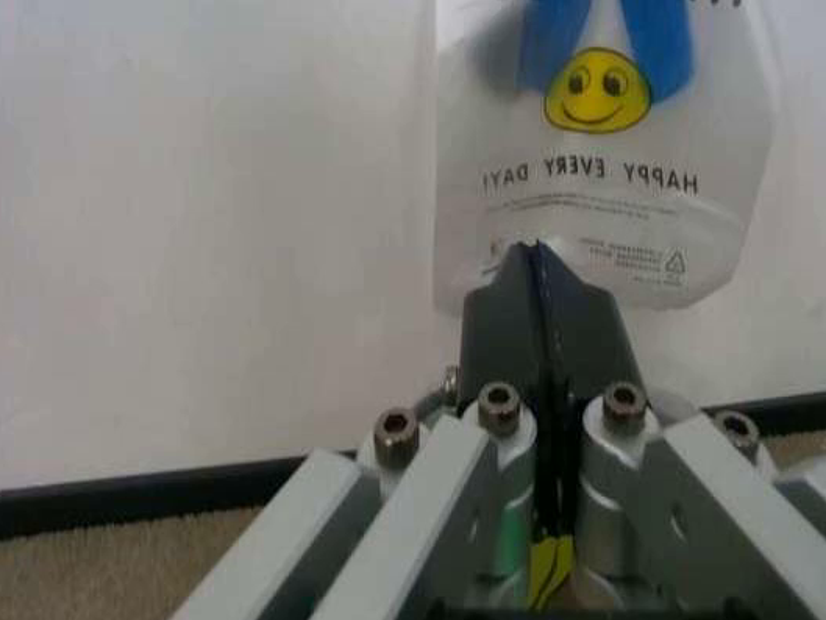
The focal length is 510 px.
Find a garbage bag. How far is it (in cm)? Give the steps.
Location: (598, 99)
Endpoints: (437, 103), (778, 100)
Apparent span = sqrt((778 - 437)^2 + (103 - 100)^2) = 341 px
Physical span: about 29.1 cm
Depth = focal length * physical span / apparent span = 510 * 29.1 / 341 = 43.5 cm
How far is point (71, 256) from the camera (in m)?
0.46
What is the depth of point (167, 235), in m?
0.46
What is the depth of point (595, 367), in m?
0.10
